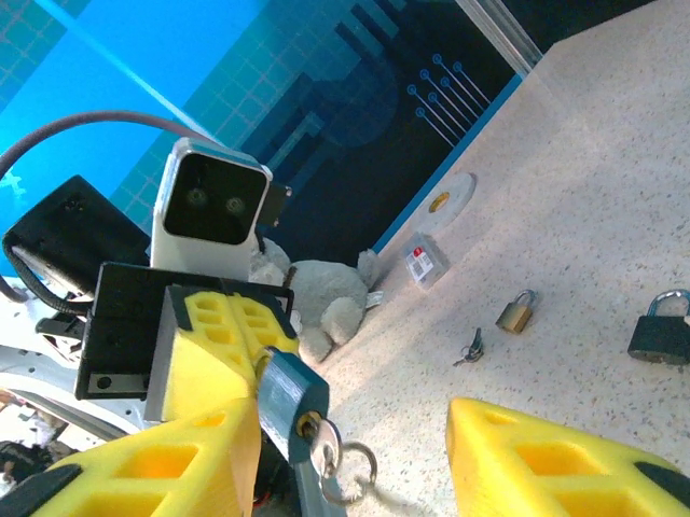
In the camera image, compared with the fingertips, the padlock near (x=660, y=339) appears higher.
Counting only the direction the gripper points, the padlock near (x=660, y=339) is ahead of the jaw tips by 137 millimetres.
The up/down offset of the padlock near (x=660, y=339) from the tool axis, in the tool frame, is 80 millimetres down.
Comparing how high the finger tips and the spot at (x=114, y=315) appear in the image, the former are lower.
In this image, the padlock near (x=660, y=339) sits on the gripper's right.
